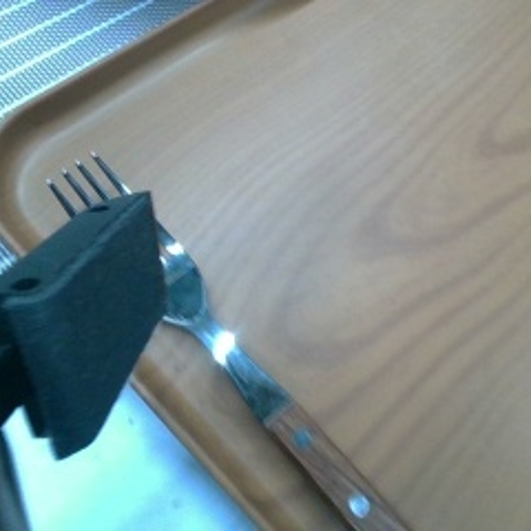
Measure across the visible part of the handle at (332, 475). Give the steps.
True span ≈ 1.3 cm
Edge pixels: (319, 488), (349, 462)
Apparent span = √((349 - 319)² + (488 - 462)²) = 40 px
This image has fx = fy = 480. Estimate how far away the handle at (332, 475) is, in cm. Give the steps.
Depth = focal length × true span / apparent span = 480 × 1.3 / 40 = 15.6 cm
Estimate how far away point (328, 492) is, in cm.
15.3
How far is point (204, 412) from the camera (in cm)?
15.4
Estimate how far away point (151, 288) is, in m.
0.09
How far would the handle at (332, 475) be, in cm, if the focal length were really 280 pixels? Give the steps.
Depth = focal length × true span / apparent span = 280 × 1.3 / 40 = 9.1 cm
